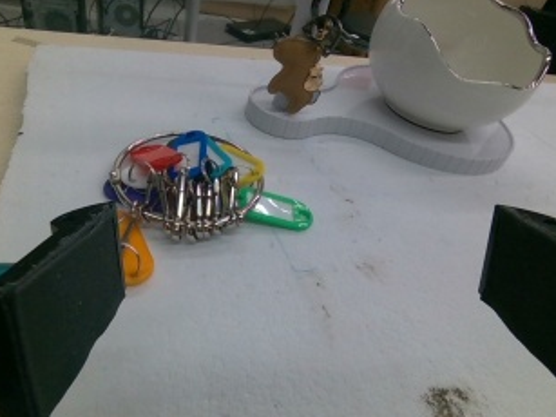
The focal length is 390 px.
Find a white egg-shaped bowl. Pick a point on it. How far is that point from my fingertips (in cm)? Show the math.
Where the fingertips would meet: at (296, 225), depth ≈ 11.4 cm
White egg-shaped bowl: at (459, 57), depth ≈ 36.4 cm
Ahead = object depth − fingertip depth = 36.4 − 11.4 = 25.0 cm
Right of the fingertips ≈ 17.3 cm
Down from the fingertips ≈ -14.0 cm
Straight-line distance = √(ahead² + right² + down²) = √(25.0² + 17.3² + (-14.0)²) = 33.5 cm
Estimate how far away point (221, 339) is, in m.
0.169
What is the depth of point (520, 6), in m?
2.773
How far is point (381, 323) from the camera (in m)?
0.192
